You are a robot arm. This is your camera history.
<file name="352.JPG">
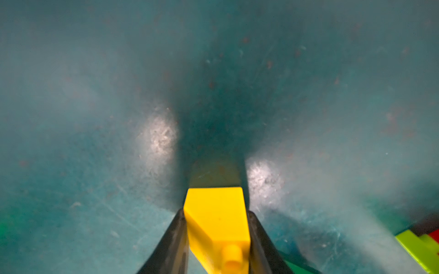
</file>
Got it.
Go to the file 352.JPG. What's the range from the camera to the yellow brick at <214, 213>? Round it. 8 centimeters.
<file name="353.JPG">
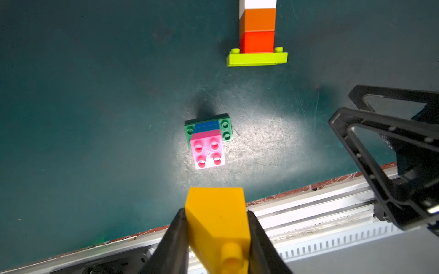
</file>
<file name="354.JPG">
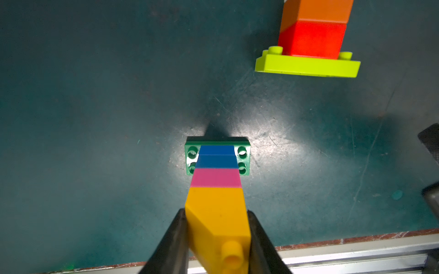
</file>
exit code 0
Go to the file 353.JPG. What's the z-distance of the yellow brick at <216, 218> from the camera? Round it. 7 centimeters.
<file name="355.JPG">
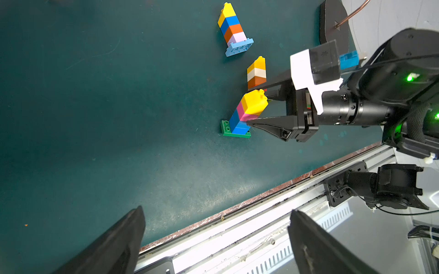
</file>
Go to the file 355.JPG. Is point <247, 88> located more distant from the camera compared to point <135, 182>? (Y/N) Y.
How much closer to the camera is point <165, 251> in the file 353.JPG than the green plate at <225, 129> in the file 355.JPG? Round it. 25 centimeters.
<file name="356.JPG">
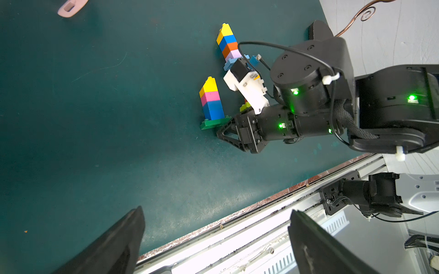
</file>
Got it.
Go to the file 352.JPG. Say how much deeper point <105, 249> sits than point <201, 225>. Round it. 4 centimeters.
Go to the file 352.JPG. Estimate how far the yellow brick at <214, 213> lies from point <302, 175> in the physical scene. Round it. 5 centimeters.
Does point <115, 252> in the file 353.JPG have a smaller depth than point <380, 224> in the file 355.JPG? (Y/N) Y.
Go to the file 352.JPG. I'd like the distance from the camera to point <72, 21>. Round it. 6 centimeters.
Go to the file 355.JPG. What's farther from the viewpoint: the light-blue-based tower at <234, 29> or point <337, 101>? The light-blue-based tower at <234, 29>.
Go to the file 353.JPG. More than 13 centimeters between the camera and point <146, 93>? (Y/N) Y.
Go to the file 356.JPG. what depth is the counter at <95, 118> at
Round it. 26 centimeters.
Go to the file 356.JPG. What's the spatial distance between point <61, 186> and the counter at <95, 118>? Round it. 10 centimeters.
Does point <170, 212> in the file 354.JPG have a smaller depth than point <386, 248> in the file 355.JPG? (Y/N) Y.
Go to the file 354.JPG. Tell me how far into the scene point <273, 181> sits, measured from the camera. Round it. 15 centimeters.
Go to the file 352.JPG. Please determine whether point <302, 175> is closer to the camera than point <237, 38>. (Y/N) N.
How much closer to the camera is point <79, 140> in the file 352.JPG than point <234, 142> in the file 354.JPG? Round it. 5 centimeters.
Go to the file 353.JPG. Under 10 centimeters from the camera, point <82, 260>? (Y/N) N.
